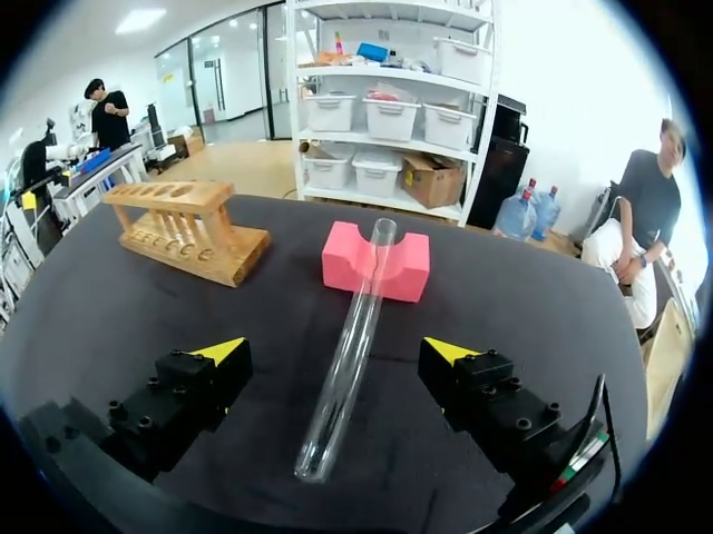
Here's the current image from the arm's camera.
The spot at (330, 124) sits 47.9 in from the camera.
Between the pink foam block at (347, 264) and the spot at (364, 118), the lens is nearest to the pink foam block at (347, 264).
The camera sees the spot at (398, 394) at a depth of 5.1 in.
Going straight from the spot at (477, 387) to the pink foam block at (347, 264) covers 5.1 in.
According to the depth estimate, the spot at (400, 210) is 63.4 in from the camera.
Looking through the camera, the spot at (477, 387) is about 2.3 in away.
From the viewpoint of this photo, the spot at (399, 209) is 63.0 in away.
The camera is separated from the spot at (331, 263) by 7.0 in.
